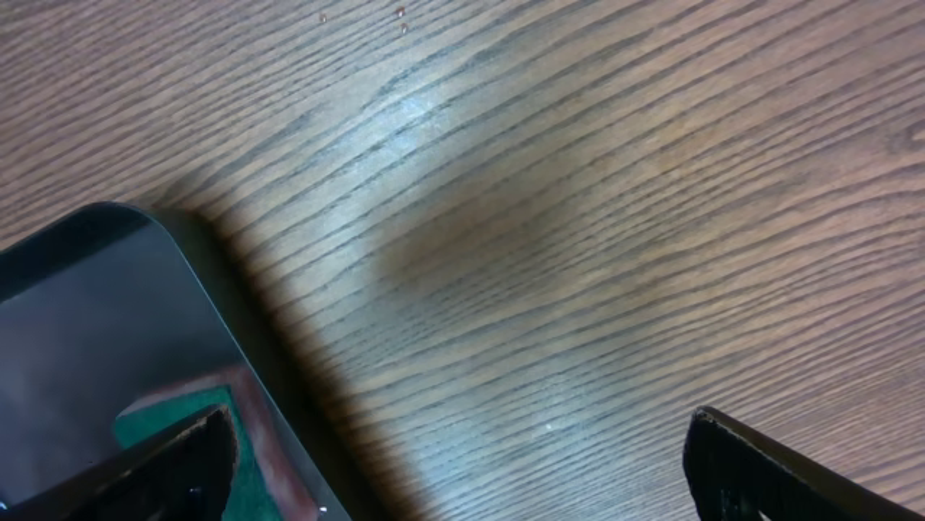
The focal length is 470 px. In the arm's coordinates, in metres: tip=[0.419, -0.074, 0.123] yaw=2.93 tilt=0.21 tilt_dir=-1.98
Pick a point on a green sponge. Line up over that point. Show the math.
Green sponge: at (133, 429)
Where the gripper would land: (448, 274)
Offset right in the picture ≈ -0.142 m
Offset up in the picture ≈ -0.065 m
Picture right, in the arm's axes = (cos(yaw), sin(yaw)) = (cos(2.93), sin(2.93)) = (-0.978, 0.210)
Picture up, in the arm's axes = (-sin(yaw), cos(yaw)) = (-0.210, -0.978)
Move = offset right * picture right + offset up * picture up = -0.142 * (-0.978, 0.210) + (-0.065) * (-0.210, -0.978) = (0.153, 0.034) m
Goal = tip + move = (0.419, -0.074) + (0.153, 0.034) = (0.572, -0.040) m
Length of the move = sqrt(0.153^2 + 0.034^2) = 0.157 m
Lined up already (within 0.02 m)? 0.157 >= 0.02, so no
